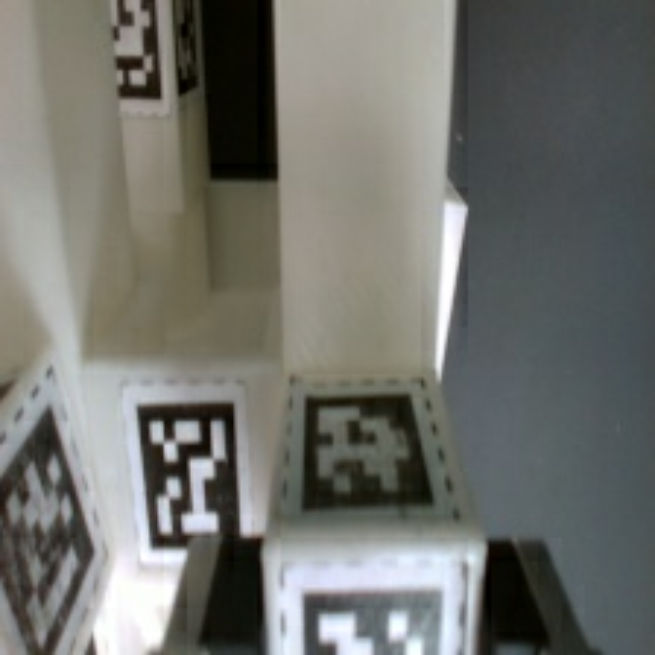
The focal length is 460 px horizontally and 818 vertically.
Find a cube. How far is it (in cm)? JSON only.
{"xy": [375, 545], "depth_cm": 6.1}
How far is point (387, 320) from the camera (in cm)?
8.6
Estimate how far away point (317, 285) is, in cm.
8.5
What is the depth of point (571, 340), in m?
0.197
